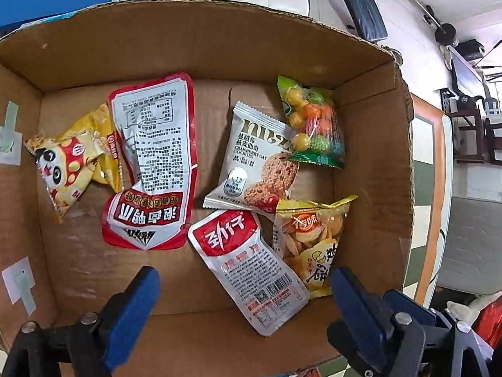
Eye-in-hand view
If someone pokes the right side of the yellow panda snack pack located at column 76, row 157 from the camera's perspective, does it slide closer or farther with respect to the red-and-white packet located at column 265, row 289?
Farther

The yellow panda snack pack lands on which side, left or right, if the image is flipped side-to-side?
Right

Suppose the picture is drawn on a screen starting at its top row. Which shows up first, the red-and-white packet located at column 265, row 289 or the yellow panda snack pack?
The yellow panda snack pack

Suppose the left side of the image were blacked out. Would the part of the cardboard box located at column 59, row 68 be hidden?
Yes

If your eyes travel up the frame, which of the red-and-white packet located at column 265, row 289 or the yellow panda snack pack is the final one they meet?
The yellow panda snack pack

